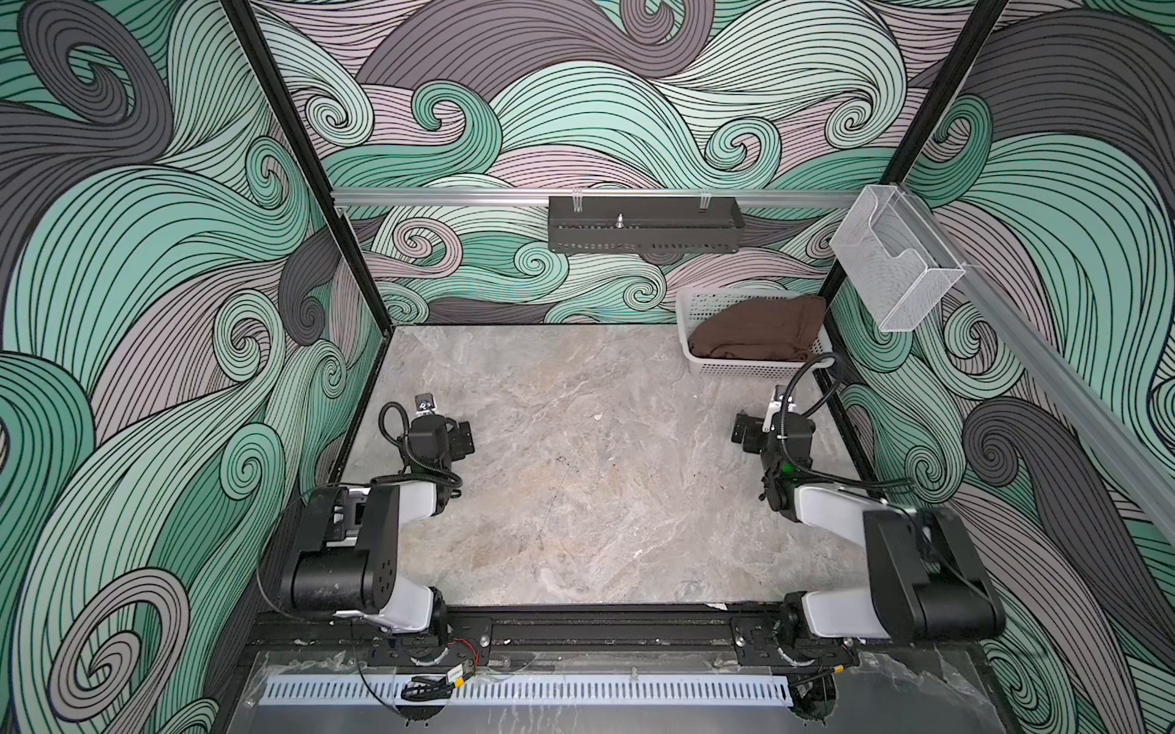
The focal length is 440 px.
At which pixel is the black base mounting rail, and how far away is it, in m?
(754, 631), 0.755 m
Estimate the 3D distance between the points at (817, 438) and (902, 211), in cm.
50.6
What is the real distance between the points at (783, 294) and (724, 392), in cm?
33.6
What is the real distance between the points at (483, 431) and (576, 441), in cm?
21.8
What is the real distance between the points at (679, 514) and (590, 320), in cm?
60.2
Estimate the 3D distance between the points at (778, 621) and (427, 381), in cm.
88.6
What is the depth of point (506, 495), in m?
0.93
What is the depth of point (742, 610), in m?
0.76
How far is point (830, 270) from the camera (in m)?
1.15
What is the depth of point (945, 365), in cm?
83.4
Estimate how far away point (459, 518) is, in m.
0.89
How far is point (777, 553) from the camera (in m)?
0.85
